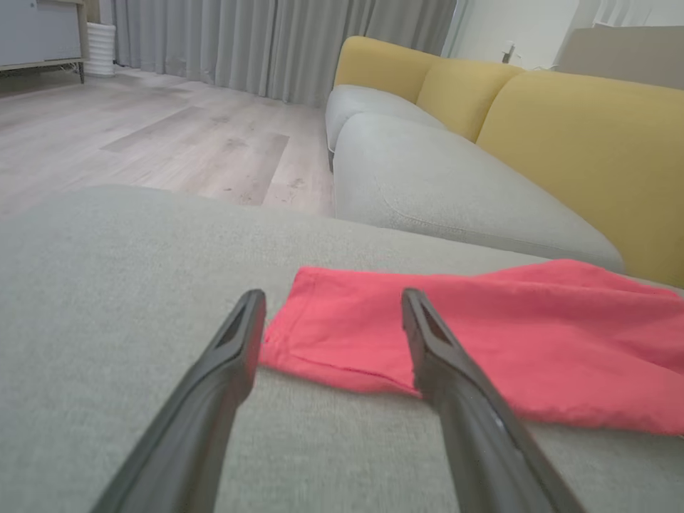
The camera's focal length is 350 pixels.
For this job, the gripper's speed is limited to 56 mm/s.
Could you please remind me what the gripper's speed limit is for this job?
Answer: The gripper's speed limit is 56 mm/s.
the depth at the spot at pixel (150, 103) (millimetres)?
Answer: 2243 millimeters
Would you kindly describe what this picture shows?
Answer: Two dark gripper fingers reach over a red cloth lying on a grey seat, with a sofa with yellow backrests behind it.
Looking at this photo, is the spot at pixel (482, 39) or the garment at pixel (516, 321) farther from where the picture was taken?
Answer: the spot at pixel (482, 39)
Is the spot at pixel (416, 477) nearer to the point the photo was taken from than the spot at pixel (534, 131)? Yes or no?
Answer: yes
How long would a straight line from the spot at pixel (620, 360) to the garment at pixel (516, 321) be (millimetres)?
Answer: 83 millimeters
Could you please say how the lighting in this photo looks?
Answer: Bright and soft, slightly washed out
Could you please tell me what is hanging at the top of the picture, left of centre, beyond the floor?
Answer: Grey curtains
